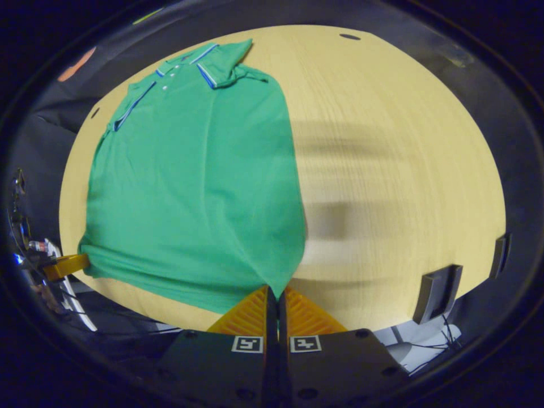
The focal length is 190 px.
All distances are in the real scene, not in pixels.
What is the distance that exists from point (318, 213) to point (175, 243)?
0.149 meters

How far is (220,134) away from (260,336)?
0.210m

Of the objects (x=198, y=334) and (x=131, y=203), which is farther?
(x=131, y=203)

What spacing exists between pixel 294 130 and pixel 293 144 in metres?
0.020

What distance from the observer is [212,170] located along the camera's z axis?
0.179 meters

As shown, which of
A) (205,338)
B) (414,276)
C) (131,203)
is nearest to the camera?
(205,338)

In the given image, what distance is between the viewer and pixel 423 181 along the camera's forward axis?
0.142m

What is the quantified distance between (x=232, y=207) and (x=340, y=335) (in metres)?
0.145

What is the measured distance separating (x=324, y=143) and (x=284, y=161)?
0.046 metres

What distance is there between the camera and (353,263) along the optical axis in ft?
0.470

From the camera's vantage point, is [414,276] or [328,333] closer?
[328,333]

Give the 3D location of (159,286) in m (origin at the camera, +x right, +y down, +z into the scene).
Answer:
(-0.135, 0.111, 0.165)

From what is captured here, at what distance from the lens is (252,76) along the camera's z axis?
196 millimetres

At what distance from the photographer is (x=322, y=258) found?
0.488 feet

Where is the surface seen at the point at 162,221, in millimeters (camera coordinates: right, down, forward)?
(-125, 21, 179)

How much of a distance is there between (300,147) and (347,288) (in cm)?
15.9

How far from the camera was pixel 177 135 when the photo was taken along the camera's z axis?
19.8 cm

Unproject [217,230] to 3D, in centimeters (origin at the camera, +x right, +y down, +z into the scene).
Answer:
(-5.2, 2.8, 16.6)

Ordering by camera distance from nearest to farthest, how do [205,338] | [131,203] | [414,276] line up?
[205,338] → [414,276] → [131,203]

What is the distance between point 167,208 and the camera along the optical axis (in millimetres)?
181

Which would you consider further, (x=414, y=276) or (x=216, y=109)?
(x=216, y=109)

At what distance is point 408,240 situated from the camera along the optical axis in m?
0.137

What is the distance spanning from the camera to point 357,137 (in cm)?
16.1
